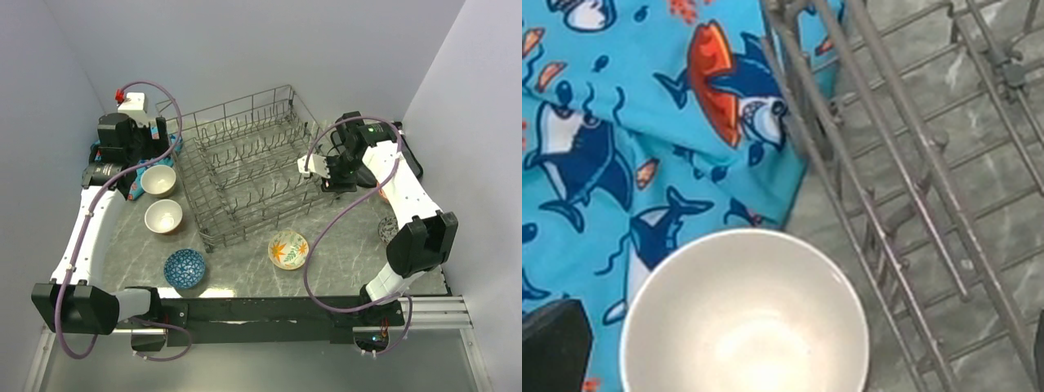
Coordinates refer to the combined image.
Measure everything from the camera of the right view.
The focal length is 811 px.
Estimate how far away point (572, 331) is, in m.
0.142
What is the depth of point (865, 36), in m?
0.231
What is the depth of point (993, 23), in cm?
49.7
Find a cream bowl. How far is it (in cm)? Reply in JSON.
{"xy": [745, 353], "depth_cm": 42.7}
